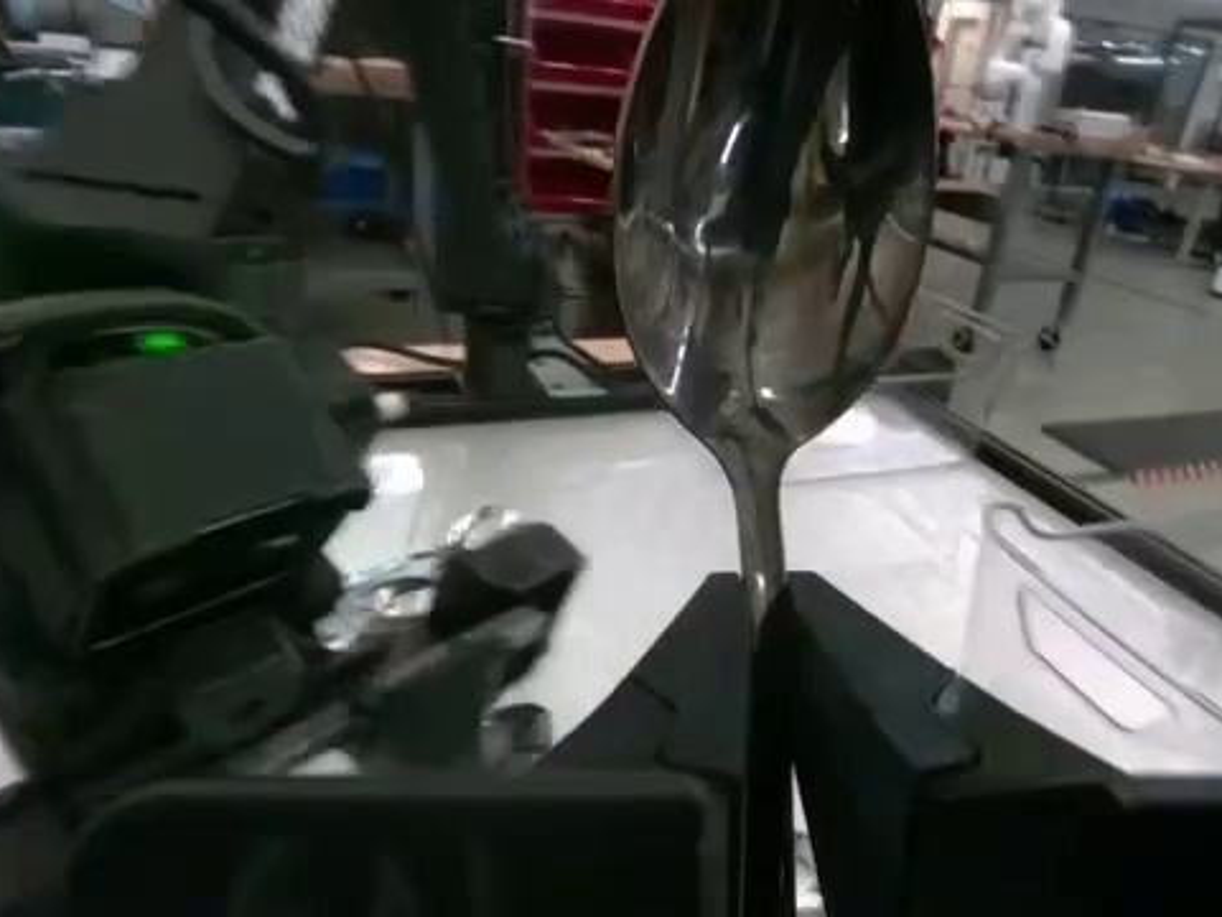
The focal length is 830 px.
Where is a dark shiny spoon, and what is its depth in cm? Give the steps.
Pixel: (770, 177)
Edge pixels: (622, 314), (907, 314)
Span in the image = 907 − 622 = 285 px
Real span ≈ 3.8 cm
Distance from the camera = focal length × real span ÷ span in the image = 830 × 3.8 ÷ 285 = 11.1 cm
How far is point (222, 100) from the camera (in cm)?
23.8
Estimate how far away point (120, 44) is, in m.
2.105
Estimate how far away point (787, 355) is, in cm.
10.6
